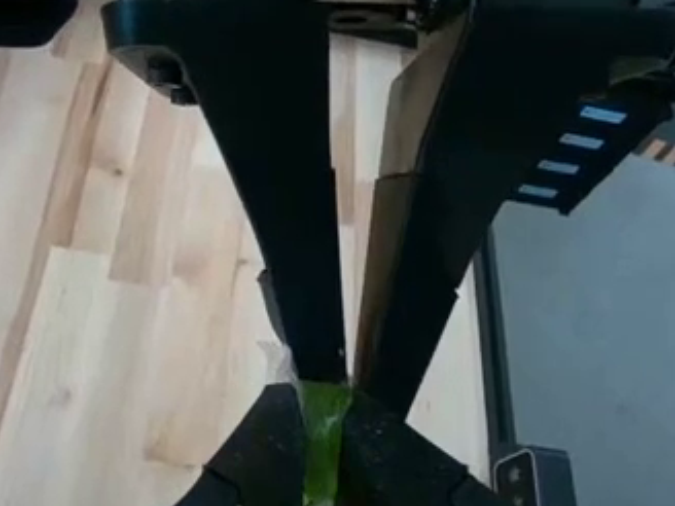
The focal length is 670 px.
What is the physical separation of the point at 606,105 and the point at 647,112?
4.4 centimetres

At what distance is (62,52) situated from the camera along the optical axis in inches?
21.57

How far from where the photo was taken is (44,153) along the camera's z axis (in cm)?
49.0

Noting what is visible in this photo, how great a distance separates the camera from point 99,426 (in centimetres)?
39.4

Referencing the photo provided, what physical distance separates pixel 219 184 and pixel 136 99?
0.345ft

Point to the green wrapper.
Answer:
(317,484)

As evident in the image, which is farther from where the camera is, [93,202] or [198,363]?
[93,202]

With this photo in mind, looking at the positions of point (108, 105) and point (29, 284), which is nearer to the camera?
point (29, 284)

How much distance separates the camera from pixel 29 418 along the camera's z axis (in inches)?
15.14

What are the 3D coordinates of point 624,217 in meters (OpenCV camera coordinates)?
(0.835, -0.102, 2.083)

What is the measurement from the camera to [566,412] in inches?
65.37

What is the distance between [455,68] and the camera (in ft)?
0.30

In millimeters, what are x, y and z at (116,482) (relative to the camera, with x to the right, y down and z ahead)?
(-133, 138, 379)

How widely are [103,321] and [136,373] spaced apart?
0.04 metres

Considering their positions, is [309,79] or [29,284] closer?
[309,79]

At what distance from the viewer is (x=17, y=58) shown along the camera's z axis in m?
0.53

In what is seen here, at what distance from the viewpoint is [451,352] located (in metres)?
0.49

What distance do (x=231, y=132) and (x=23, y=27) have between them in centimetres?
6.8
